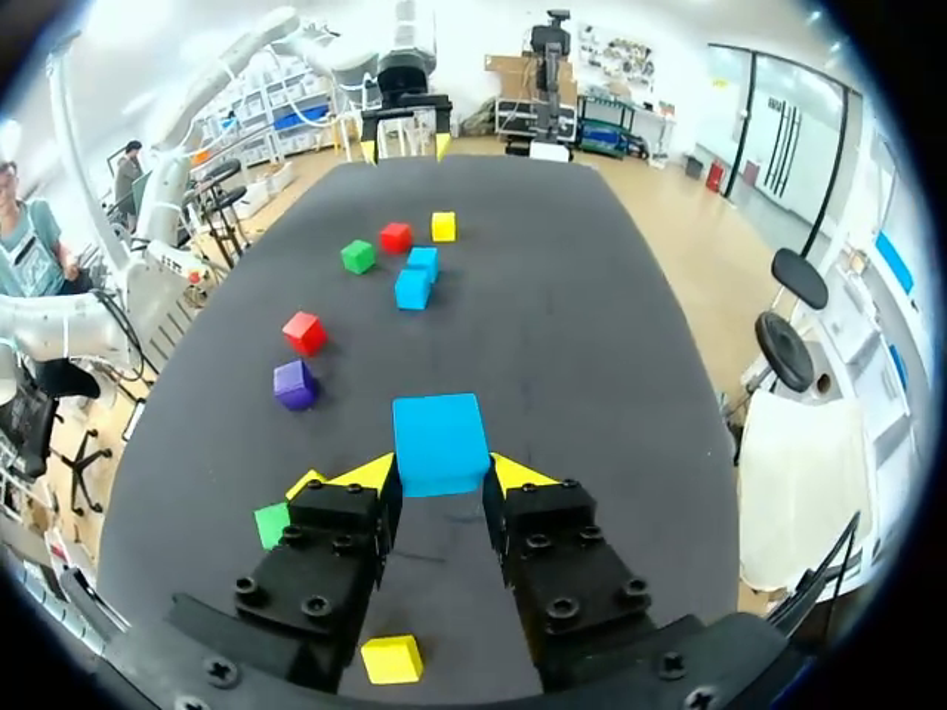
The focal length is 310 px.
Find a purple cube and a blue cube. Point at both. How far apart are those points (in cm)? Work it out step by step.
Purple cube: at (293, 383), depth ~ 24.3 cm
Blue cube: at (441, 451), depth ~ 9.2 cm
Difference in the image plane ~ 13.4 cm
Depth difference = 24.3 - 9.2 = 15.1 cm
Distance = sqrt(difference in the image plane**2 + depth difference**2) = sqrt(13.4**2 + 15.1**2) = 20.2 cm
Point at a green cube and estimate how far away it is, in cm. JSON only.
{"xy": [360, 252], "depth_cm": 36.5}
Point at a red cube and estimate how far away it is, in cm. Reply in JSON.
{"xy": [304, 332], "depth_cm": 28.1}
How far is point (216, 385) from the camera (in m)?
0.279
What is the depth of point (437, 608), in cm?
15.6
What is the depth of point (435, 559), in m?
0.181
